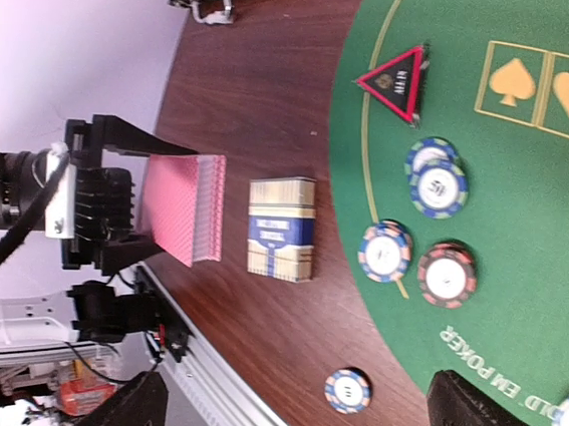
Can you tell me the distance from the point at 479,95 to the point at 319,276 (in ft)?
0.644

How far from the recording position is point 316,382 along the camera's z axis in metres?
0.292

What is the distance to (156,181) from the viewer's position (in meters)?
0.234

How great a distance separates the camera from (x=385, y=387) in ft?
0.795

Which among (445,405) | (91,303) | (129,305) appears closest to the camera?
(445,405)

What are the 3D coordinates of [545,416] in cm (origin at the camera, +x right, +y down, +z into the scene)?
(17.1, 13.5, 15.0)

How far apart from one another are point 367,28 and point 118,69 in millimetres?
464

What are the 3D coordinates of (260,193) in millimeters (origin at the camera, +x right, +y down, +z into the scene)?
(-23, -18, 322)

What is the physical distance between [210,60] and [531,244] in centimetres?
44.0

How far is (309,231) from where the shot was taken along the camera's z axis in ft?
0.977

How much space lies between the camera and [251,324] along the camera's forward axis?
14.16 inches

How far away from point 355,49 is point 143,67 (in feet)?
1.458

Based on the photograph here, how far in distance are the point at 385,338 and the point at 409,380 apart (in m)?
0.040

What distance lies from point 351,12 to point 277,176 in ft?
0.581

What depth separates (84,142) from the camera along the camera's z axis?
0.198 meters

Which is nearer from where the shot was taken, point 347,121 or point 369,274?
point 369,274

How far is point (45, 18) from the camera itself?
15.87 inches

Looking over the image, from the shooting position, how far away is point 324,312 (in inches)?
11.39

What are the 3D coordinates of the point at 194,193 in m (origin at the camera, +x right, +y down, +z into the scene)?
(-0.051, -0.011, 0.188)

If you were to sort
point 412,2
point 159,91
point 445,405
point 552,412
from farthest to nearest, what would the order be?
point 159,91
point 412,2
point 552,412
point 445,405

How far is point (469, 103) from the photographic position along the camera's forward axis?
0.664ft

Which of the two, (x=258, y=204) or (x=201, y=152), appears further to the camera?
(x=201, y=152)

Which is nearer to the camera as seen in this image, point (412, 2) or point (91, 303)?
point (412, 2)
